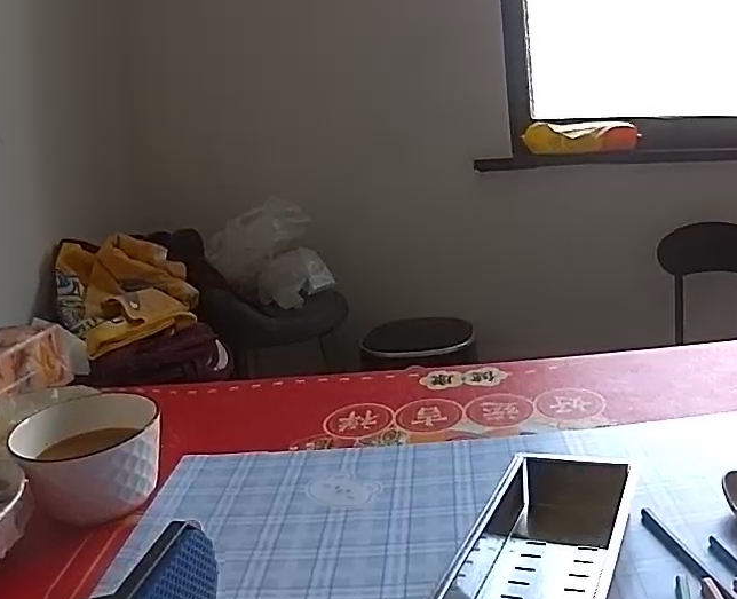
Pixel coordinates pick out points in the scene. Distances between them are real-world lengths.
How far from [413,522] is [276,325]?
2.600 ft

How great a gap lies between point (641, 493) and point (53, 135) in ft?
3.783

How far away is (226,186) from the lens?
1.553 m

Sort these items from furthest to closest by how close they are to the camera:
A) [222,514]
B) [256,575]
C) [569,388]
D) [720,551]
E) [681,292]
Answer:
[681,292] → [569,388] → [222,514] → [256,575] → [720,551]

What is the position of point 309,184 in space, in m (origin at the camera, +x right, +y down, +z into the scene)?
(-0.133, -0.250, 1.537)

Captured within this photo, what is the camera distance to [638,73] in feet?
5.060

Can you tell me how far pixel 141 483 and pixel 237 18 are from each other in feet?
3.907

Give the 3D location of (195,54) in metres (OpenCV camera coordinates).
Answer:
(-0.406, -0.547, 1.500)

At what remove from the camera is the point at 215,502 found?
58.7 centimetres

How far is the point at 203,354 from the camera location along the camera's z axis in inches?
42.41

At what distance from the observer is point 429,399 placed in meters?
0.765

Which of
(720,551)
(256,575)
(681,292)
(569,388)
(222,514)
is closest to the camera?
(720,551)

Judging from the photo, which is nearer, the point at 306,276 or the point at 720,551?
the point at 720,551

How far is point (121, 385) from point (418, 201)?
79.4cm

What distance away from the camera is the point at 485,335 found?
156.9 cm

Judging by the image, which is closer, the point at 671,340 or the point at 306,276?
the point at 306,276

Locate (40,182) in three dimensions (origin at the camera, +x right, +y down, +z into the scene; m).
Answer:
(-0.594, -0.207, 1.157)

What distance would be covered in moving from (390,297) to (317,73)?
0.520 metres

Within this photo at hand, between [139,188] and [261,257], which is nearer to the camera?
[261,257]

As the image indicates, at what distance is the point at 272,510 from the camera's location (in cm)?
56.7

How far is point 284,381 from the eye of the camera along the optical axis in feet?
2.855

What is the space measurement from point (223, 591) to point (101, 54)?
4.161 feet

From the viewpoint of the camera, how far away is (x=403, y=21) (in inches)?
57.03
